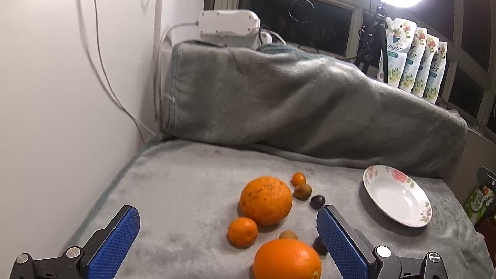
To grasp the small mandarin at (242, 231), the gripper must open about 3.8 centimeters.
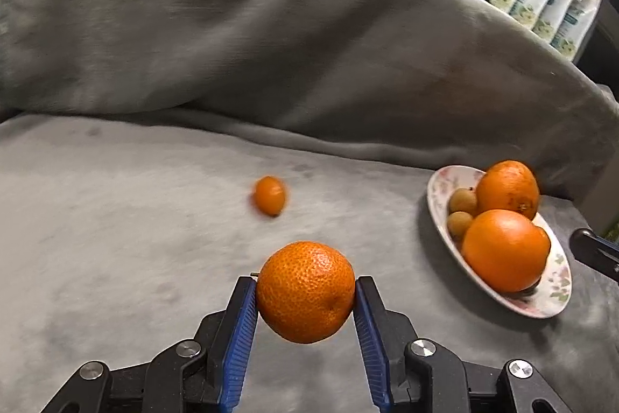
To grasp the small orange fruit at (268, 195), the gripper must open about 2.6 centimeters.
